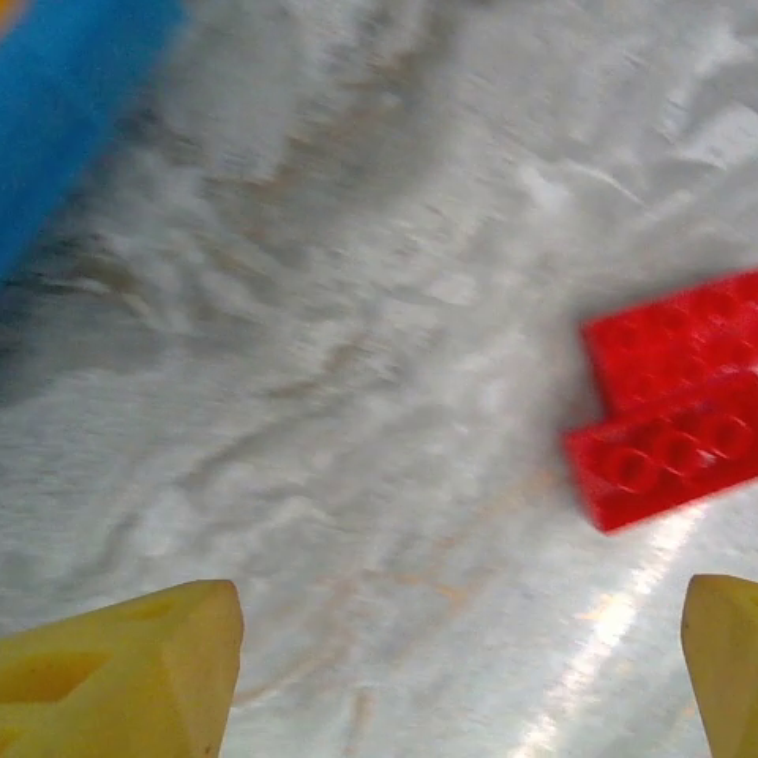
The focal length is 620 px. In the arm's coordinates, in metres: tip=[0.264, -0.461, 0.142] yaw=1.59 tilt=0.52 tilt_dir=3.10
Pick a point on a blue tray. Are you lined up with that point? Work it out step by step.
Blue tray: pixel (33, 114)
Going straight down, the gripper lands at: (447, 509)
Gap right in the picture ≈ -0.109 m
Gap up in the picture ≈ 0.110 m
Picture right, in the arm's axes = (cos(yaw), sin(yaw)) = (cos(1.59), sin(1.59)) = (-0.019, 1.000)
Picture up, in the arm's axes = (-sin(yaw), cos(yaw)) = (-1.000, -0.019)
Move = gap right · picture right + gap up · picture up = -0.109 · (-0.019, 1.000) + 0.110 · (-1.000, -0.019) = (-0.108, -0.111) m
Target = tip + move = (0.264, -0.461) + (-0.108, -0.111) = (0.156, -0.572) m
Length of the move = √((-0.108)² + (-0.111)²) = 0.155 m
Lined up (within 0.02 m)? 0.155 ≥ 0.02, so no
